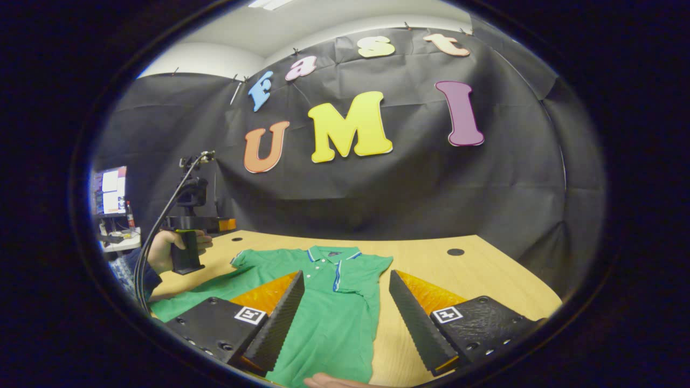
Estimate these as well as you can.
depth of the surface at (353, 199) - 66.0 centimeters.
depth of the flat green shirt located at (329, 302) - 28.1 centimeters.
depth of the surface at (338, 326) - 20.9 centimeters.
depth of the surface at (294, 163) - 73.4 centimeters.
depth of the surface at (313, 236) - 74.1 centimeters.
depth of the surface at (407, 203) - 59.9 centimeters.
